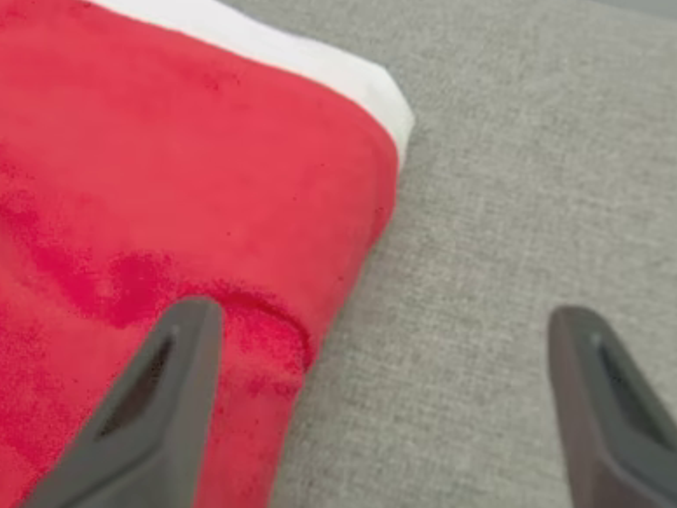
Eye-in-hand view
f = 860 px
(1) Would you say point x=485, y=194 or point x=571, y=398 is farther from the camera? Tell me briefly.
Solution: It's point x=485, y=194.
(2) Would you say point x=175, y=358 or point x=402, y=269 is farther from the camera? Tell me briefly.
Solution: It's point x=402, y=269.
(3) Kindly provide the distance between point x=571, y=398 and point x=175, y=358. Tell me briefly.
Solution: roughly 4.5 centimetres
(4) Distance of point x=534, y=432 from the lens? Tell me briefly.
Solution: Around 16.5 centimetres.
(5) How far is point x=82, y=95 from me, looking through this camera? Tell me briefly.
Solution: It's about 16.5 centimetres away.
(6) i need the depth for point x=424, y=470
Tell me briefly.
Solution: Looks like 15.9 centimetres.
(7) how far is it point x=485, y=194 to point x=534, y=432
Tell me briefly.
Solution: Roughly 6.3 centimetres.
